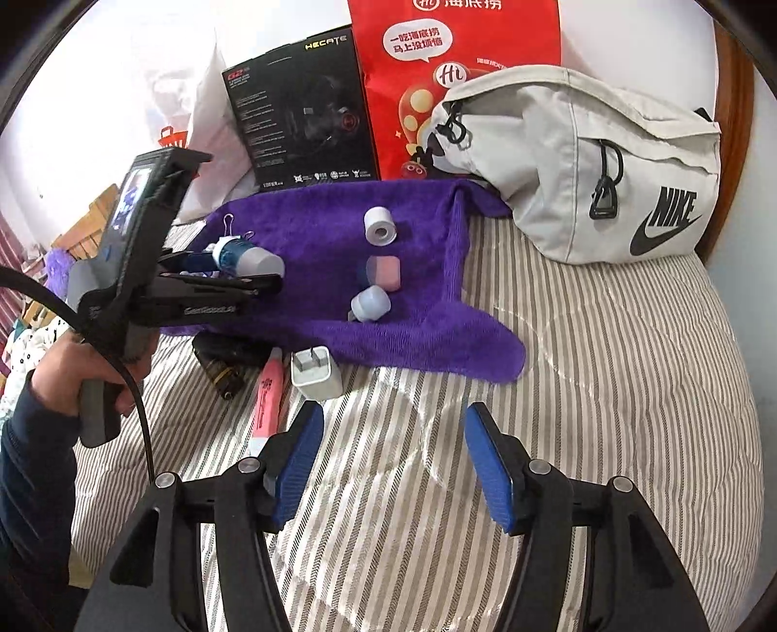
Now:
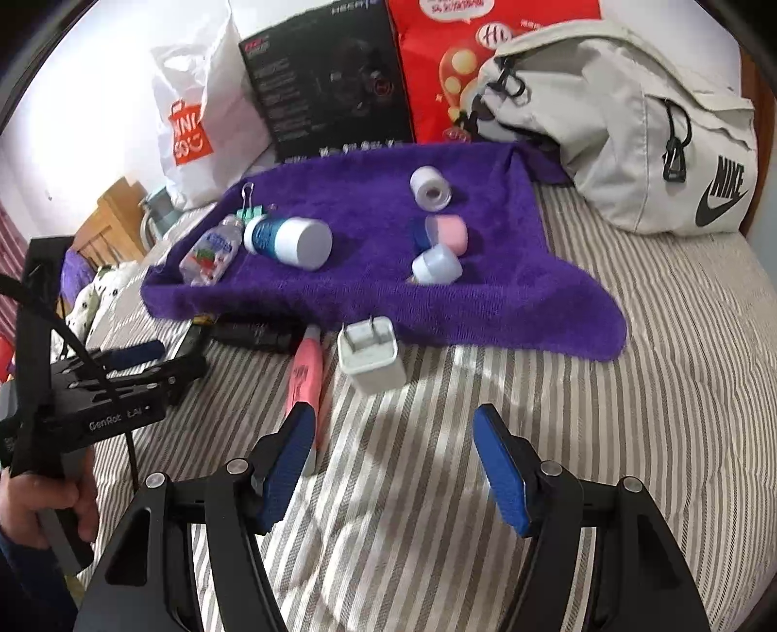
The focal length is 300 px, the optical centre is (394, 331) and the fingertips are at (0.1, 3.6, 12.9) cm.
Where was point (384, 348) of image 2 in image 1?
[322, 369]
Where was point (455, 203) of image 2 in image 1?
[402, 239]
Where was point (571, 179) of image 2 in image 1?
[511, 213]
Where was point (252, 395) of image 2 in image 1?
[230, 400]
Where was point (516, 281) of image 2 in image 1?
[425, 322]
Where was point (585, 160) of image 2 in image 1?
[522, 197]
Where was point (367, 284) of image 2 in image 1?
[309, 320]
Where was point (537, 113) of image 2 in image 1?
[475, 158]
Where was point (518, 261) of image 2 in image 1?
[435, 302]
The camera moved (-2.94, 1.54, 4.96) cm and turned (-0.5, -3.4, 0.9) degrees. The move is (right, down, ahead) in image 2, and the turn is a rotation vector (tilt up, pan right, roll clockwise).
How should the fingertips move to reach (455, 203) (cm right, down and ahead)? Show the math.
In image 1: (402, 239)
Lens distortion: too large to triangulate
Estimated depth: about 23.1 cm
Right of the camera: about 5.1 cm
Down from the camera: about -10.7 cm
Offset = (right, down, depth) - fingertips = (5.1, -10.7, 23.1) - (0.1, 3.6, 12.9) = (5.0, -14.3, 10.2) cm
If I closed now, would that point be between the fingertips? no
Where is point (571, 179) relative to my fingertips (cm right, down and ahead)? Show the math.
In image 1: (511, 213)
Lens distortion: too large to triangulate
Estimated depth: about 22.5 cm
Right of the camera: about 17.1 cm
Down from the camera: about -14.6 cm
Offset = (right, down, depth) - fingertips = (17.1, -14.6, 22.5) - (0.1, 3.6, 12.9) = (17.0, -18.2, 9.6) cm
If I closed now, would that point be between the fingertips? no
